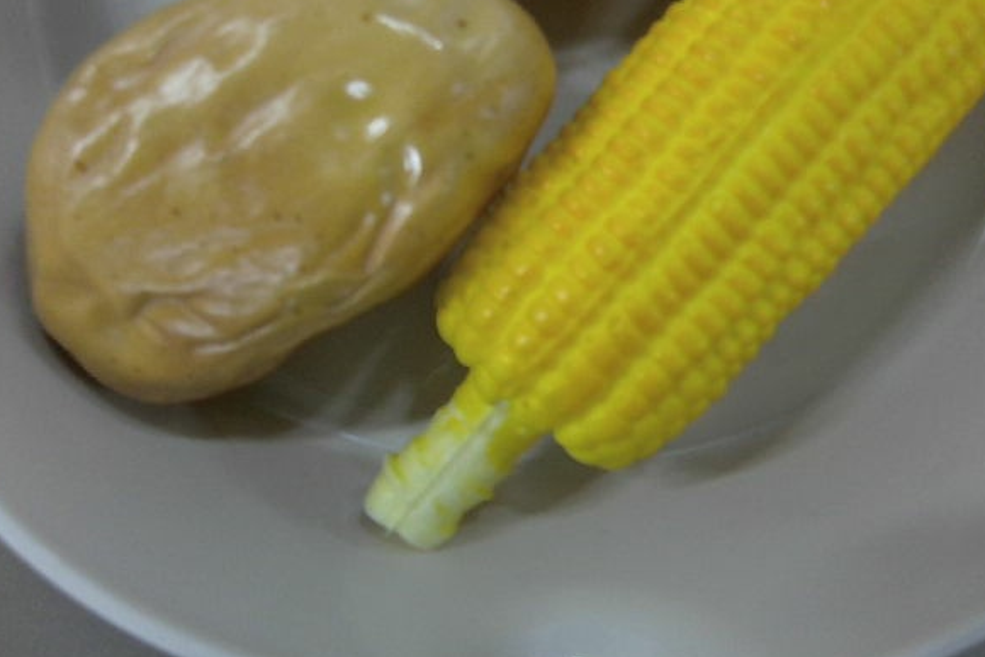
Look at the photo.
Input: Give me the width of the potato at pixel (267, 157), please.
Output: 55 millimetres
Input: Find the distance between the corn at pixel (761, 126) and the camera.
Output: 119 millimetres
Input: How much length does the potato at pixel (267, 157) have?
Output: 87 millimetres
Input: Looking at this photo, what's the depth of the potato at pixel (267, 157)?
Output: 114 millimetres
